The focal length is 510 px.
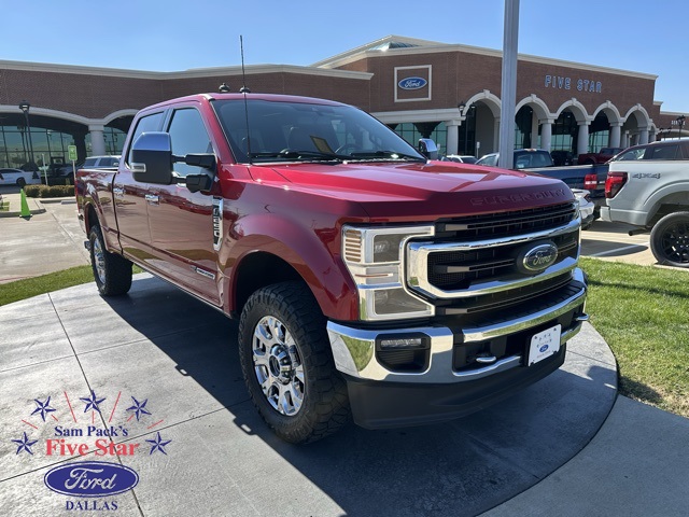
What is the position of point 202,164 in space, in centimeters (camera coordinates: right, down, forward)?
(-92, -61, 333)

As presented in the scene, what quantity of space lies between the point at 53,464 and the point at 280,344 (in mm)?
1414

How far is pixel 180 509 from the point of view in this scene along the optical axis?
2455 mm

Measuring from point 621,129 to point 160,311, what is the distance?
6413 cm

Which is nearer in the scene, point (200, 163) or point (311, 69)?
point (200, 163)

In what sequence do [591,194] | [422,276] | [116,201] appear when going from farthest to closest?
[591,194], [116,201], [422,276]

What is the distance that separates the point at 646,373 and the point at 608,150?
113 ft

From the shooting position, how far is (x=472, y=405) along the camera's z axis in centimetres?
251

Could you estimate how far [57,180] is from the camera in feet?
111

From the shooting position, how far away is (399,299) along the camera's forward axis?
7.69 ft

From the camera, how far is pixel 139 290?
6.72 metres

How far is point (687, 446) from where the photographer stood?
9.42ft

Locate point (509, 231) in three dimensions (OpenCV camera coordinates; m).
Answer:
(0.84, -0.14, 2.62)

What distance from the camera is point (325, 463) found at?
2.81 m

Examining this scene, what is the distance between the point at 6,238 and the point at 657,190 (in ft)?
45.8

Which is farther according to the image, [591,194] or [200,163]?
[591,194]

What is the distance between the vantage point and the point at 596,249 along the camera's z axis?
29.6 ft

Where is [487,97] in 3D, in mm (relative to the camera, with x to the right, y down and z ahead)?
(11725, -13229, 42250)

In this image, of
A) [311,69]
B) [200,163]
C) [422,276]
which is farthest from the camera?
[311,69]

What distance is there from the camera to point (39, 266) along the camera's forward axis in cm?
908

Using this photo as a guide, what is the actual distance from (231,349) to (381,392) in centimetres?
244

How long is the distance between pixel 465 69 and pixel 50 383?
4148cm

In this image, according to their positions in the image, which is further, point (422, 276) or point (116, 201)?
point (116, 201)
